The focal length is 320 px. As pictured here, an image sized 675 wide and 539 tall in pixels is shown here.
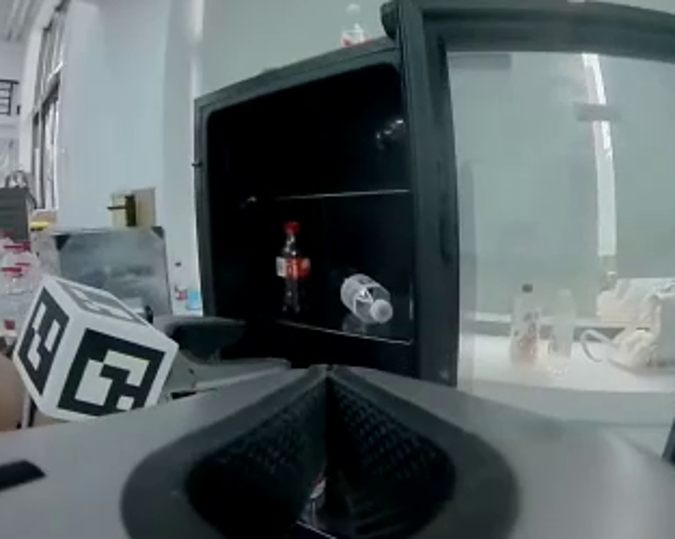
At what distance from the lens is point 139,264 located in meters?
1.446

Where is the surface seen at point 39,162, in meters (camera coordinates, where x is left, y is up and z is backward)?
(5.251, 1.669, -4.283)

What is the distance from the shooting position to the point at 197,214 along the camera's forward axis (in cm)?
50.3

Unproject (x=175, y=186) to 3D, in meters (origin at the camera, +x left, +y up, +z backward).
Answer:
(0.859, 0.420, -1.569)

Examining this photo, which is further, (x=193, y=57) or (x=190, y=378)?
(x=193, y=57)

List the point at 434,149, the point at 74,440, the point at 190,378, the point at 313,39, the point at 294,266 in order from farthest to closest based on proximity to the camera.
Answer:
1. the point at 313,39
2. the point at 294,266
3. the point at 434,149
4. the point at 190,378
5. the point at 74,440

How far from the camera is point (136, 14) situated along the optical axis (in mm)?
1538

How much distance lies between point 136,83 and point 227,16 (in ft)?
2.363

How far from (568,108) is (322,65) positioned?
0.930 ft

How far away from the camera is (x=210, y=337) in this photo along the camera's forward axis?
317mm

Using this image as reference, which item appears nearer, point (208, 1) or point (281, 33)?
point (281, 33)

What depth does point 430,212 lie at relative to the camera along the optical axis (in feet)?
0.907

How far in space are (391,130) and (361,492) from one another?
36.4 centimetres

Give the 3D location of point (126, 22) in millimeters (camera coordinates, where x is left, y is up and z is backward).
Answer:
(1506, 1675, -1622)

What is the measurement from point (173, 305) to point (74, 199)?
72.70 inches

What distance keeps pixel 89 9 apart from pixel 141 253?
2738 mm

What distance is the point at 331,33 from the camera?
1097 mm

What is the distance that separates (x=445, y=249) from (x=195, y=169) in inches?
16.43

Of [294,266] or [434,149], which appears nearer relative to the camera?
[434,149]

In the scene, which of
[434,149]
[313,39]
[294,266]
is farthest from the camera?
[313,39]

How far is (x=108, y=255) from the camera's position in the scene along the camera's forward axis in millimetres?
1310

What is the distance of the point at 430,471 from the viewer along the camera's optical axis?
0.242 feet

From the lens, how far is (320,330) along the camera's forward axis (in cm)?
51.4
